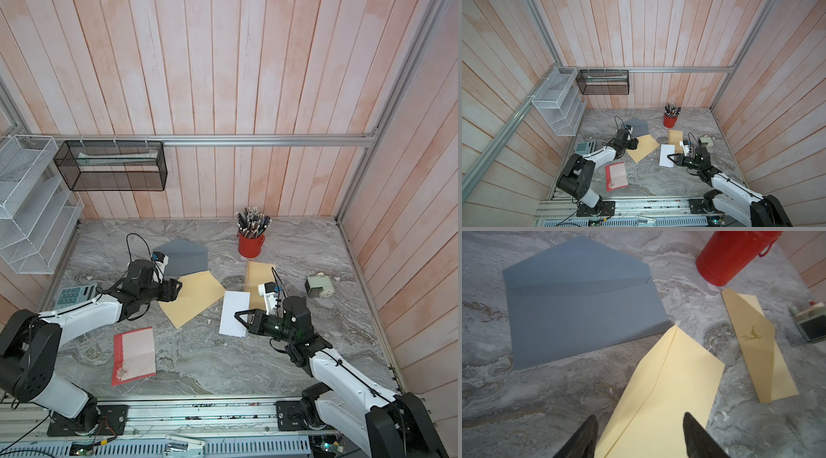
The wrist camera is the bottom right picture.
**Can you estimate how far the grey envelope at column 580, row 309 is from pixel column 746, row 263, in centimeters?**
I'd say 30.9 centimeters.

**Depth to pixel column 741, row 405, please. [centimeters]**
Maybe 20.7 centimeters.

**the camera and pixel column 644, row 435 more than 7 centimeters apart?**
Yep.

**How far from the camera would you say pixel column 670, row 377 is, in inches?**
I'd estimate 7.5 inches.

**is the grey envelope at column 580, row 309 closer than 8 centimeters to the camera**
Nope.

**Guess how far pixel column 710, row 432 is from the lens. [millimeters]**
Somewhere near 180 millimeters.

